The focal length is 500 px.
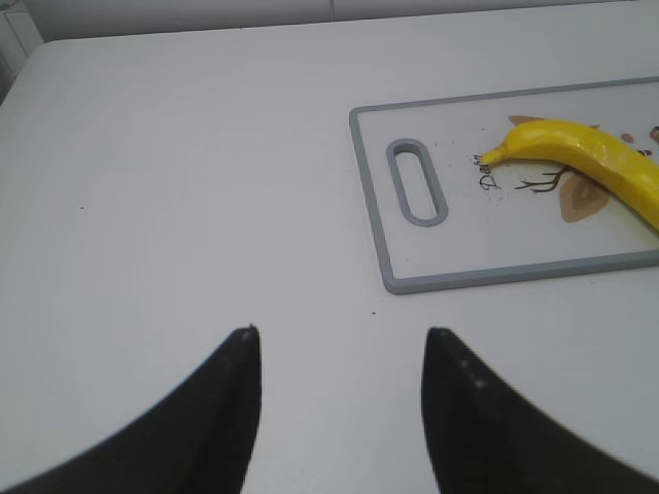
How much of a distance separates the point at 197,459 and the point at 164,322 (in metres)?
0.317

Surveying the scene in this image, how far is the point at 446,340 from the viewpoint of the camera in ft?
0.388

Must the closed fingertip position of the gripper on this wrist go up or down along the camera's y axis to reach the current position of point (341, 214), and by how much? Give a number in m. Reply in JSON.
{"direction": "up", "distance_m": 0.048}

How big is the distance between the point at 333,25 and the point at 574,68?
0.948 feet

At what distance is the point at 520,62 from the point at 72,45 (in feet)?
1.775

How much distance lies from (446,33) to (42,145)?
0.470 metres

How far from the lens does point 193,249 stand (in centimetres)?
42.6

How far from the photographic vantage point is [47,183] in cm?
48.2

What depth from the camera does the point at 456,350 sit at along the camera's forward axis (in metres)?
0.110

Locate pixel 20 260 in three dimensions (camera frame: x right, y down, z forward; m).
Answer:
(-0.260, 0.024, 0.425)

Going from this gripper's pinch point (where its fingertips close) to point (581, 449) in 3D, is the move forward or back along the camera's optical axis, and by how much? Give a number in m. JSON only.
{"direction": "back", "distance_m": 0.047}

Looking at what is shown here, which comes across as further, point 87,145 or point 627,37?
point 627,37

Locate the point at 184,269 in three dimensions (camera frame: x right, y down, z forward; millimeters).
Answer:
(-120, 30, 413)

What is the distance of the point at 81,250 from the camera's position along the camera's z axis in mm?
430

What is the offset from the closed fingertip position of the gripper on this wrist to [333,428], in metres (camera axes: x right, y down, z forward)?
(-0.002, 0.095, 0.209)

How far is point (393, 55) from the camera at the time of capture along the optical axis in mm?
595

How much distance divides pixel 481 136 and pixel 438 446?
1.367 feet

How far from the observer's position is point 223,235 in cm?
43.4

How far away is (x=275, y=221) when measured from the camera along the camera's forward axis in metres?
0.442

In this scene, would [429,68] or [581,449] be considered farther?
[429,68]

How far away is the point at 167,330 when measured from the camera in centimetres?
37.9

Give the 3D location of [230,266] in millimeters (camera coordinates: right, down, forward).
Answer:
(-84, 28, 414)

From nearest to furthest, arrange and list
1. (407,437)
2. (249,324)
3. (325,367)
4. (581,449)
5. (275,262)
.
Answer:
(581,449)
(407,437)
(325,367)
(249,324)
(275,262)

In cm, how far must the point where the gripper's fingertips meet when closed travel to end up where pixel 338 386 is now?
23.9

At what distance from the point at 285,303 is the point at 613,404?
0.234m

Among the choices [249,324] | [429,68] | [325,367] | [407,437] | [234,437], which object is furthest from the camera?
[429,68]

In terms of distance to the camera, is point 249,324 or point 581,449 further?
point 249,324
